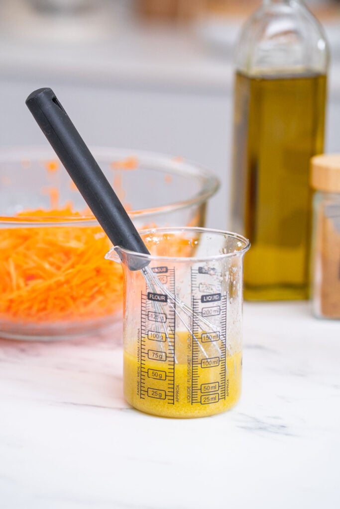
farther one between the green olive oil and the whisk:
green olive oil
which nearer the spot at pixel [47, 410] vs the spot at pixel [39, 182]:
spot at pixel [47, 410]
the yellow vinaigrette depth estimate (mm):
617
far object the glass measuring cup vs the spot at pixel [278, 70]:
spot at pixel [278, 70]
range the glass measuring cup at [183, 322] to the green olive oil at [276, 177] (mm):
224
